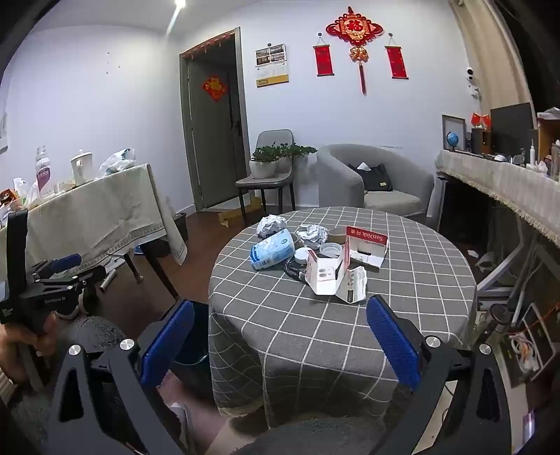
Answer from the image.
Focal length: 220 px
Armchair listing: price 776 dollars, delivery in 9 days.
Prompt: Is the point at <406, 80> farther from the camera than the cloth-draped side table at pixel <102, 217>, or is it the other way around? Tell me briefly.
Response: Looks like the point at <406, 80>.

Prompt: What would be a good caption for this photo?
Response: A blue-padded gripper faces a cluttered round table in a room with red festive decorations.

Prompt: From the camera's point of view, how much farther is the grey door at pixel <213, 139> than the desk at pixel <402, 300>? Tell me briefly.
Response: Depth difference is 225.7 cm.

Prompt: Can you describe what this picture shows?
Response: A room with white walls and red hanging decorations, where a black gripper with blue pads faces a round table covered in a grey checked cloth with packages and crumpled silvery items on it, with a grey armchair and a potted plant behind.

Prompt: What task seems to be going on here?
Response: A gripper with blue-padded fingers seems to be approaching a group of small items on a round table, perhaps to pick one up or tidy them.

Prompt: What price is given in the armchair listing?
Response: The listed price is 776 dollars.

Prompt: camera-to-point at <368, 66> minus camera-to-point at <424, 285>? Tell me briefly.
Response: Roughly 97.1 cm farther from the camera.

